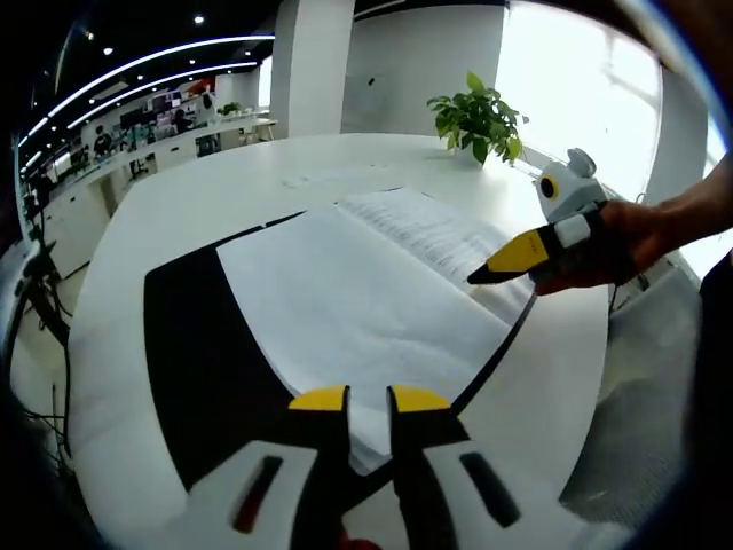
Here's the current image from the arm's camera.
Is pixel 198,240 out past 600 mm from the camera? No
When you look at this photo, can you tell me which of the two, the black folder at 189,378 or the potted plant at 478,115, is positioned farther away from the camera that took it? The potted plant
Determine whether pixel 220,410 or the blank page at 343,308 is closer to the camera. Pixel 220,410
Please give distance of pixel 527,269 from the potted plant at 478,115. ~829 mm
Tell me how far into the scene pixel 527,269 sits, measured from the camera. ~154 mm
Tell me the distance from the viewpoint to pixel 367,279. ~240 mm
